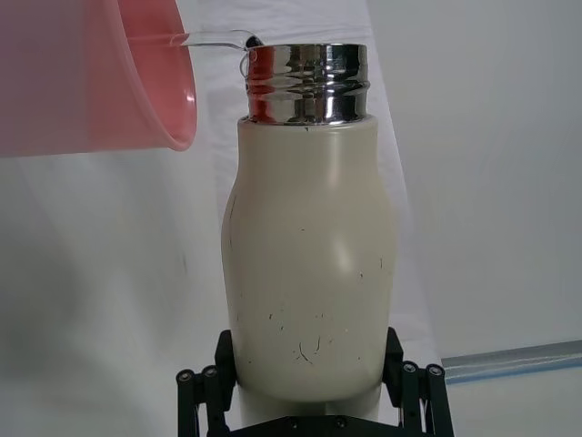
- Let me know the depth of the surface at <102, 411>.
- around 0.19 m
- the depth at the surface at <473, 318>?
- around 0.73 m
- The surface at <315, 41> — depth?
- around 0.64 m
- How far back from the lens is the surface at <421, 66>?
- around 0.68 m
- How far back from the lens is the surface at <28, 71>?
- around 0.09 m
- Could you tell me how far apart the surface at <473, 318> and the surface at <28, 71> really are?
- around 0.80 m
